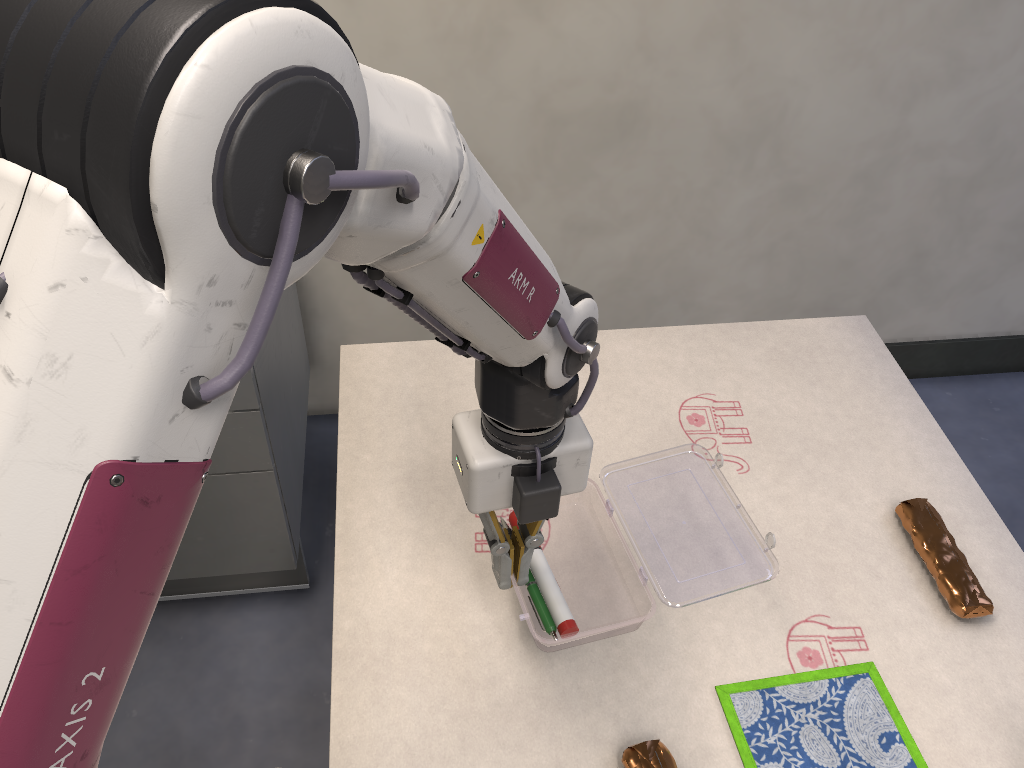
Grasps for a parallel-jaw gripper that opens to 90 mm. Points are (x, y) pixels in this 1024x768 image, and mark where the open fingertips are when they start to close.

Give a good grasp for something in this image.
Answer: [[902, 568], [974, 553]]

